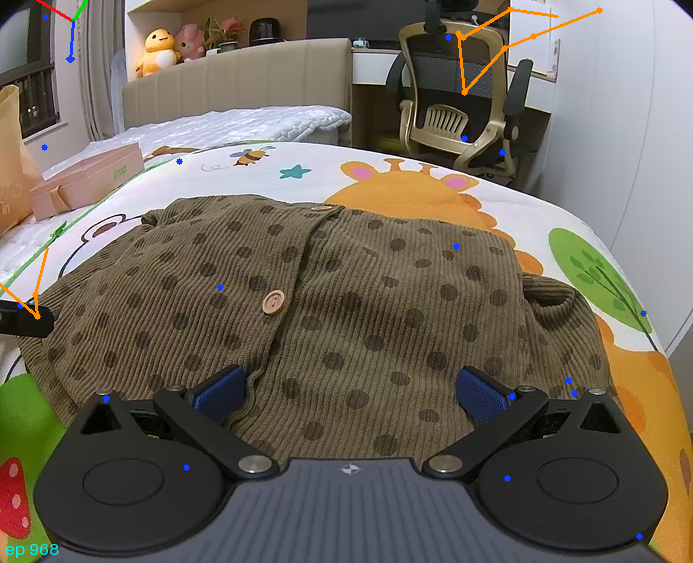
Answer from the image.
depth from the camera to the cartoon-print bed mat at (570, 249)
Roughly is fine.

About 28 cm.

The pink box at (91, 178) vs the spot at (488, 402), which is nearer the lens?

The spot at (488, 402).

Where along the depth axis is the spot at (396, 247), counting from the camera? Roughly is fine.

About 18 cm.

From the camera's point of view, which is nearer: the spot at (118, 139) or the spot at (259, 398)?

The spot at (259, 398).

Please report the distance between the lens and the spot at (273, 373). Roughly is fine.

About 14 cm.

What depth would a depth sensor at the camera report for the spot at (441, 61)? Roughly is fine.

About 102 cm.

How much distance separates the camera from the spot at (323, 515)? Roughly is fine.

About 4 cm.

